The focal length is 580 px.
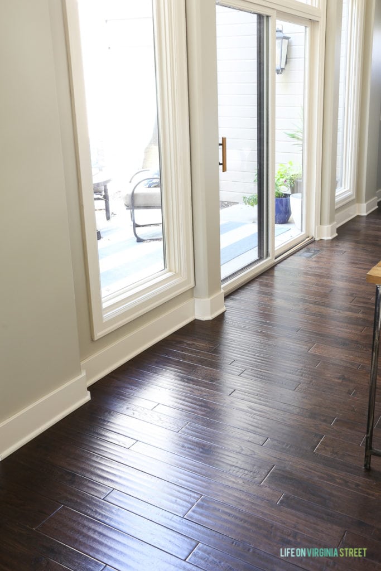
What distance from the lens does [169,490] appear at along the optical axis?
2.24 meters

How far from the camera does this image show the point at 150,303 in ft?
11.4

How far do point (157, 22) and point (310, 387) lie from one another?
7.28ft

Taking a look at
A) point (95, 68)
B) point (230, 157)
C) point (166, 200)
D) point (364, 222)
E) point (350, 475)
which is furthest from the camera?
point (364, 222)

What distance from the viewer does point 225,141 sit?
3865mm

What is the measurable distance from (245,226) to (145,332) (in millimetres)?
1569

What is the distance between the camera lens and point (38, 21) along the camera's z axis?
2.37m

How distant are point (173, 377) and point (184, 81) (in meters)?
1.74

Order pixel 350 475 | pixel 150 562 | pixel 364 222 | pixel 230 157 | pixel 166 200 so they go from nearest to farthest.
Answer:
1. pixel 150 562
2. pixel 350 475
3. pixel 166 200
4. pixel 230 157
5. pixel 364 222

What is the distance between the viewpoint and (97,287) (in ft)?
9.88

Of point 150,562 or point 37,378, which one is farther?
point 37,378

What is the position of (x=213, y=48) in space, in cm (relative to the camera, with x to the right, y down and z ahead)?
(14, -146, 362)

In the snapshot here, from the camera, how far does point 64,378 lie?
2.78m

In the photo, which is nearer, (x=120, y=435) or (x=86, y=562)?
(x=86, y=562)

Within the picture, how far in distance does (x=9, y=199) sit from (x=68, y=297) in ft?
1.90

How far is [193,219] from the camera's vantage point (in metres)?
3.77

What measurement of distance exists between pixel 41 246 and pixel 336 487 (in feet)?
5.09

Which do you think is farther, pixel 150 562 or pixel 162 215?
pixel 162 215

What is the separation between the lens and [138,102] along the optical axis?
11.0 ft

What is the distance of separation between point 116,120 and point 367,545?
7.82ft

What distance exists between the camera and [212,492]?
2.22 m

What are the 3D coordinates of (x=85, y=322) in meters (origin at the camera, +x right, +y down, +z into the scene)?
(-0.53, 0.19, 2.98)

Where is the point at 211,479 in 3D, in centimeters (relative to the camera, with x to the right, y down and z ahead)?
(8, 76, 230)
